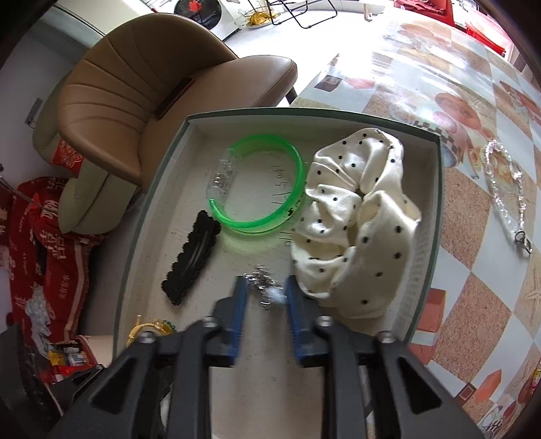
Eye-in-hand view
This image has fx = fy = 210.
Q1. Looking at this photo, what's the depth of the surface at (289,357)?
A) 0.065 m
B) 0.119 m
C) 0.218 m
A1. B) 0.119 m

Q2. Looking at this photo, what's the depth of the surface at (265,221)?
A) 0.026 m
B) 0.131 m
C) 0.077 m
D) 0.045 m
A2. B) 0.131 m

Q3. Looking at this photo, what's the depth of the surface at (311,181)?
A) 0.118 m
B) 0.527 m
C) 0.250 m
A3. A) 0.118 m

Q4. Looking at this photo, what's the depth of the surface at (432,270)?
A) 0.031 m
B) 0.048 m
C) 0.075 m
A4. C) 0.075 m

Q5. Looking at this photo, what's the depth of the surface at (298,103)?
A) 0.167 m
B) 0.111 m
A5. A) 0.167 m

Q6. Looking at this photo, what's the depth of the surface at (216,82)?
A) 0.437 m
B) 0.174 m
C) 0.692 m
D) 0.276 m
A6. A) 0.437 m

